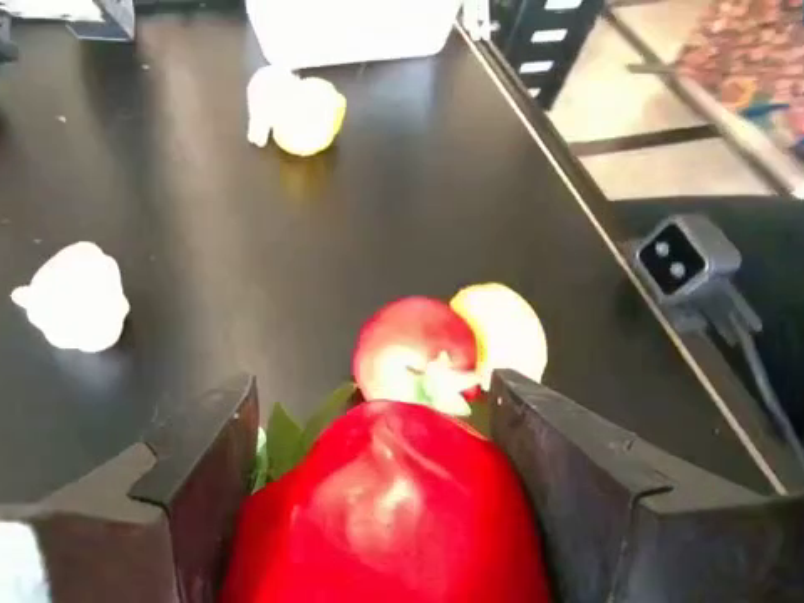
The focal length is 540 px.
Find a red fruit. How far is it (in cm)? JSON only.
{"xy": [392, 521], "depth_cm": 7.3}
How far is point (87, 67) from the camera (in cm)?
45.6
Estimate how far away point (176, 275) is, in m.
0.35
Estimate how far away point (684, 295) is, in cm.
35.0
